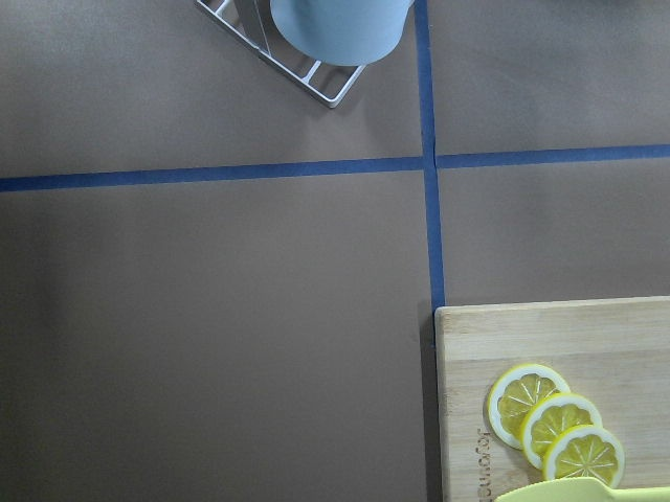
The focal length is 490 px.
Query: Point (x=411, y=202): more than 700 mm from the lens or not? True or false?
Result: false
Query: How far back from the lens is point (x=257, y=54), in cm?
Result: 35.5 cm
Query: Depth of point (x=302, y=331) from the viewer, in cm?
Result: 35.1 cm
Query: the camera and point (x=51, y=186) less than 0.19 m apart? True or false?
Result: false
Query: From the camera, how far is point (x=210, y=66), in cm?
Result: 35.4 cm
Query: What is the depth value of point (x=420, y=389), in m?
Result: 0.352 m
